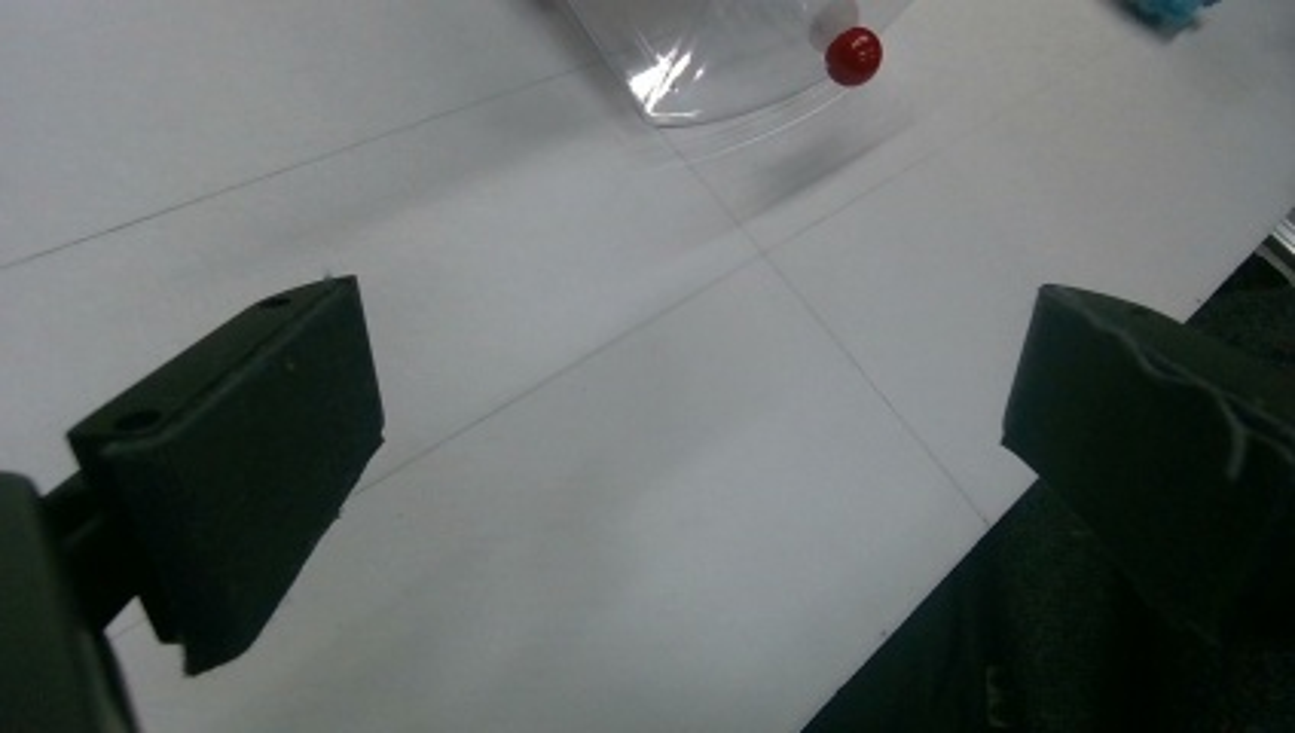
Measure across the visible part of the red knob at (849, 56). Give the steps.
Real span ~ 1.7 cm
Opposite edges: (826, 56), (881, 56)
Span in the image = 881 - 826 = 55 px
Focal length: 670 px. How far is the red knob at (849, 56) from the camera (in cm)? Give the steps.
Distance = focal length * real span / span in the image = 670 * 1.7 / 55 = 20.7 cm
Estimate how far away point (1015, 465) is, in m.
0.21
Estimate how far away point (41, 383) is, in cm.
14.7
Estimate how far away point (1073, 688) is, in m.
0.18
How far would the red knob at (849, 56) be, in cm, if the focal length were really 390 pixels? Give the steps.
Distance = focal length * real span / span in the image = 390 * 1.7 / 55 = 12.1 cm
